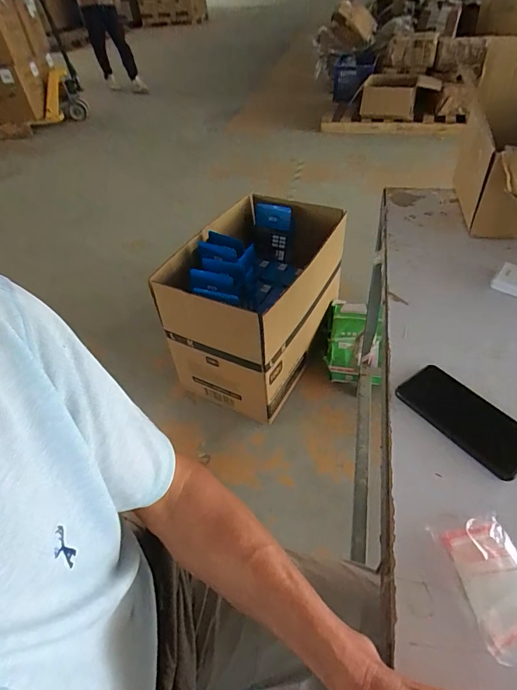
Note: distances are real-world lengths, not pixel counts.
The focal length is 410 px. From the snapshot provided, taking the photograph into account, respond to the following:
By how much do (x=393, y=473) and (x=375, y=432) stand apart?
842 mm

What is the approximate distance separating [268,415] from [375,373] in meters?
0.41

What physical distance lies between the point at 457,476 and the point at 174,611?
0.35 m

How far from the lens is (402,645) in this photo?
0.35 m

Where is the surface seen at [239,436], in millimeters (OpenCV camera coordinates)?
(-70, 330, 1460)

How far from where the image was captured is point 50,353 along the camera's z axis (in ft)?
0.88

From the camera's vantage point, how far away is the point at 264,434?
1.44 m

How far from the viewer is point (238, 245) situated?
1348 millimetres

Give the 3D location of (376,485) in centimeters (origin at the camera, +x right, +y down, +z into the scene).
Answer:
(32.7, 38.7, 111.9)

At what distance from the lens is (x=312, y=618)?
321mm

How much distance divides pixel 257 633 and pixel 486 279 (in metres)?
0.64

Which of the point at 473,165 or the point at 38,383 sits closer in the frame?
the point at 38,383

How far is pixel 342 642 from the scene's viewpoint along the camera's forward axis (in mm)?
307

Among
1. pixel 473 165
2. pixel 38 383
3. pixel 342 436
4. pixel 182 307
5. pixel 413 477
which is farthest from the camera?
pixel 342 436

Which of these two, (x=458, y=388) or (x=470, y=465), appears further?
(x=458, y=388)

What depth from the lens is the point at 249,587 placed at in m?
0.35

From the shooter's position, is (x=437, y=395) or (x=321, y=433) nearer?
(x=437, y=395)

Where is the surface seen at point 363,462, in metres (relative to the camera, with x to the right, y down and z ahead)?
(0.305, 0.343, 1.179)

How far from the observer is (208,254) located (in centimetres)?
135.2

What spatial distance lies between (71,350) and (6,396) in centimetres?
6.3

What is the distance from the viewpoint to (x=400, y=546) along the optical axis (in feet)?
1.33

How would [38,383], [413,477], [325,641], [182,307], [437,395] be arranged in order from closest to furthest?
[38,383], [325,641], [413,477], [437,395], [182,307]

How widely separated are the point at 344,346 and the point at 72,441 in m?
1.31
